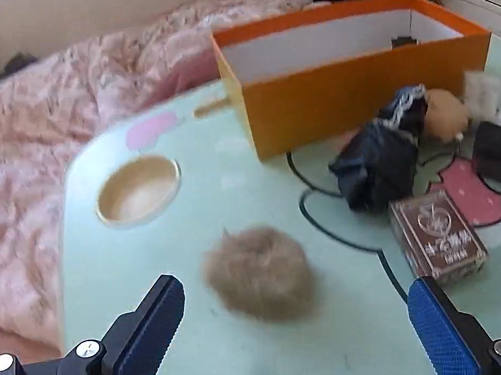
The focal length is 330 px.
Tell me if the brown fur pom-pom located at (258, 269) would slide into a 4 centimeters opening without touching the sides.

no

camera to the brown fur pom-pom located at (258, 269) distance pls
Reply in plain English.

The distance between the lens and the brown fur pom-pom located at (258, 269) is 15.9 centimeters.

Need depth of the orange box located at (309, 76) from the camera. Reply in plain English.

Along the camera's viewing axis, the orange box located at (309, 76) is 21.1 centimeters out.

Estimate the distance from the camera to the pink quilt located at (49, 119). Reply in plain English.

Seen from the camera, the pink quilt located at (49, 119) lies at a depth of 67.1 centimeters.

